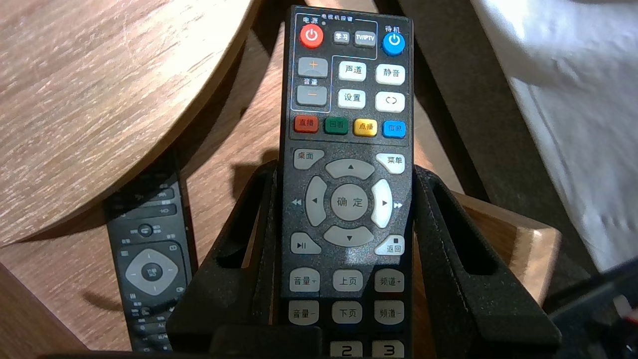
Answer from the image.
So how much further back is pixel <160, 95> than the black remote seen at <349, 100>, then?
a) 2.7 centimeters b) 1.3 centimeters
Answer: a)
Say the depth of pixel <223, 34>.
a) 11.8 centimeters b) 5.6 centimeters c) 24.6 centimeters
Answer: a)
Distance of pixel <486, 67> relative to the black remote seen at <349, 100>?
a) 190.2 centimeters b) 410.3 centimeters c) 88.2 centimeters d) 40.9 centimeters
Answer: d)
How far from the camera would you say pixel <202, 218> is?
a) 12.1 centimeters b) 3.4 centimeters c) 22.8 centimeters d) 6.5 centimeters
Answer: c)
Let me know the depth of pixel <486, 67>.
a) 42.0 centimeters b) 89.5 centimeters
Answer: a)
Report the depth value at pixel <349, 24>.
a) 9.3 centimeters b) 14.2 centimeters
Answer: a)
